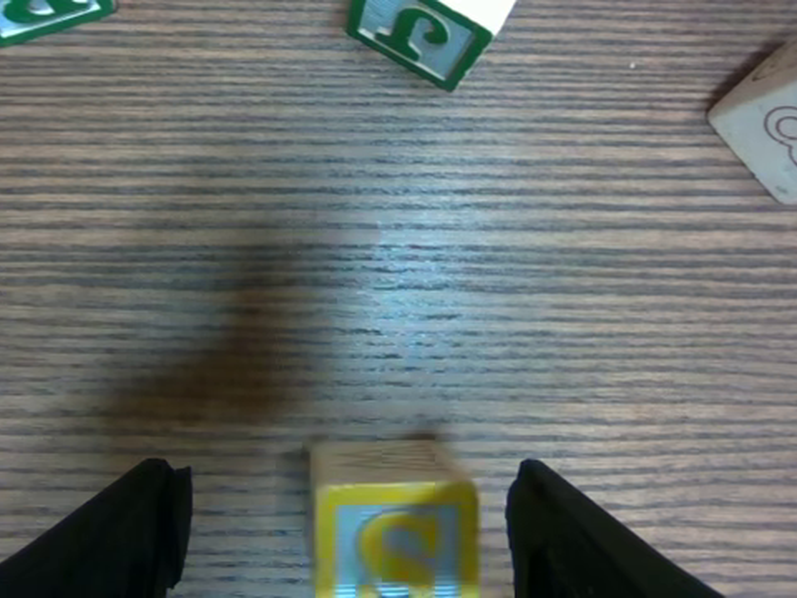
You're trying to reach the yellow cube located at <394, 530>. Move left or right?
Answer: Right.
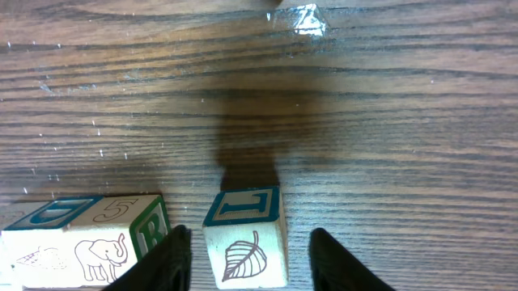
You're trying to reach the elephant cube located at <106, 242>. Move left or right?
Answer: Left.
